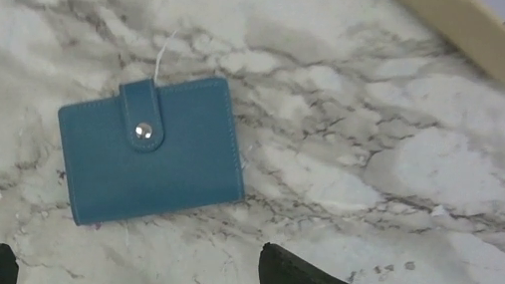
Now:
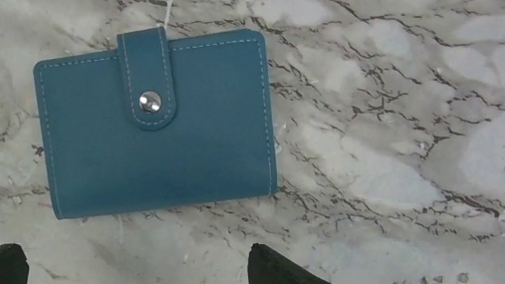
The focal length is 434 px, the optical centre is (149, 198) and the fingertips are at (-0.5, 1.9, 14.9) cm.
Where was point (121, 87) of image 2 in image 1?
[122, 121]
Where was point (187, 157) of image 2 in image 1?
[174, 172]
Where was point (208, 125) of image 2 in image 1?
[189, 146]
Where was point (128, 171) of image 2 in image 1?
[130, 185]
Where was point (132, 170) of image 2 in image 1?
[133, 184]
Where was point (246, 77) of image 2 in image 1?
[216, 110]
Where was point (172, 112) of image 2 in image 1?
[160, 138]
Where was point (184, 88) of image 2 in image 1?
[169, 120]
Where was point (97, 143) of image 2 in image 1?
[105, 164]
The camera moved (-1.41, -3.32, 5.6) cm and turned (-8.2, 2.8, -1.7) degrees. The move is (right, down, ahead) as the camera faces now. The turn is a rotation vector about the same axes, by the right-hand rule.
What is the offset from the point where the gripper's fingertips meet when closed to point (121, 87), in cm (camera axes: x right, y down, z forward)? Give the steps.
Same point in image 1: (122, 121)
Lens distortion: small
With the camera's turn undone = (122, 121) rotated by (8.2, -2.8, 1.7) degrees = (103, 53)
Disparity in y = 53 − 87 = -34 px
Pixels from centre = 53 − 198 = -145 px
Depth = (focal length × move down − pixels from centre × move ahead) ÷ disparity = (434 × (-3.32) − (-145) × 5.6) ÷ (-34) = (-1440.88 − (-812)) ÷ (-34) = -628.88 ÷ (-34) = 18.5 cm
Right of the camera = (x − centre x) × depth ÷ focal length = (121 − 149) × 18.5 ÷ 434 = -1.2 cm
Down from the camera = (y − centre y) × depth ÷ focal length = (87 − 198) × 18.5 ÷ 434 = -4.7 cm
Offset = (right, down, depth) − fingertips = (-1.2, -4.7, 18.5) − (-0.5, 1.9, 14.9) = (-0.7, -6.6, 3.6) cm
Is that point where the fingertips would close? no
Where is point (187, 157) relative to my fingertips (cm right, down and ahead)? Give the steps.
Same point in image 1: (174, 172)
Lens distortion: small
With the camera's turn undone = (174, 172) rotated by (8.2, -2.8, 1.7) degrees = (155, 109)
Disparity in y = 109 − 157 = -48 px
Pixels from centre = 109 − 198 = -89 px
Depth = (focal length × move down − pixels from centre × move ahead) ÷ disparity = (434 × (-3.32) − (-89) × 5.6) ÷ (-48) = (-1440.88 − (-498.4)) ÷ (-48) = -942.48 ÷ (-48) = 19.6 cm
Right of the camera = (x − centre x) × depth ÷ focal length = (187 − 149) × 19.6 ÷ 434 = 1.7 cm
Down from the camera = (y − centre y) × depth ÷ focal length = (157 − 198) × 19.6 ÷ 434 = -1.9 cm
Offset = (right, down, depth) − fingertips = (1.7, -1.9, 19.6) − (-0.5, 1.9, 14.9) = (2.2, -3.8, 4.7) cm
Is that point where the fingertips would close? no
